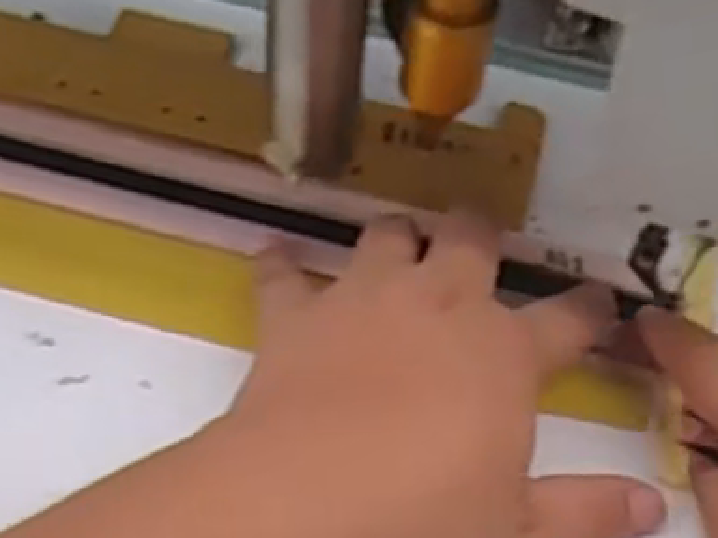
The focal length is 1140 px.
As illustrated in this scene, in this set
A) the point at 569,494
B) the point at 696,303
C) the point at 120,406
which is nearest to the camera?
the point at 569,494

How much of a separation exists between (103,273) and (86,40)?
0.115 m

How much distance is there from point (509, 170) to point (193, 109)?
0.129 m

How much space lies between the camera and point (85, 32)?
483mm

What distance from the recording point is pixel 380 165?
45.9 cm

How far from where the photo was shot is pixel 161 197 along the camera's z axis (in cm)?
44.2

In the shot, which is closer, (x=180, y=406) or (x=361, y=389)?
(x=361, y=389)

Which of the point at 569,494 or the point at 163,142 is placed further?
the point at 163,142

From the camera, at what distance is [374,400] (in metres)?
0.325

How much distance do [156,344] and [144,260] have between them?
0.037 metres

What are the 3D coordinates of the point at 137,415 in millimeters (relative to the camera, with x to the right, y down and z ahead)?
(-77, 51, 393)

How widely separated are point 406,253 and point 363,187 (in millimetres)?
90

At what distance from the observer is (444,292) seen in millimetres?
352

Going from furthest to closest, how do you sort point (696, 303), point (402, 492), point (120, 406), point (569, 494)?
point (696, 303) → point (120, 406) → point (569, 494) → point (402, 492)

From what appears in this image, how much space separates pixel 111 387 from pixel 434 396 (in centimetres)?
12.9

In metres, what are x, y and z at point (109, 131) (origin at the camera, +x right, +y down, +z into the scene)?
(-0.099, -0.055, 0.455)

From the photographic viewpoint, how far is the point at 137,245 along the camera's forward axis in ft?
1.410

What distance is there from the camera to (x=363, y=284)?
362mm

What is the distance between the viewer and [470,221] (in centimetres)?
38.9

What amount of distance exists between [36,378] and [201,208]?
0.307 feet

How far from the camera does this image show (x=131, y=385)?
39.8 centimetres

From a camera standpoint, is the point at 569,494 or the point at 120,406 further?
the point at 120,406

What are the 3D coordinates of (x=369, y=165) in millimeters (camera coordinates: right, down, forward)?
(4, -41, 459)
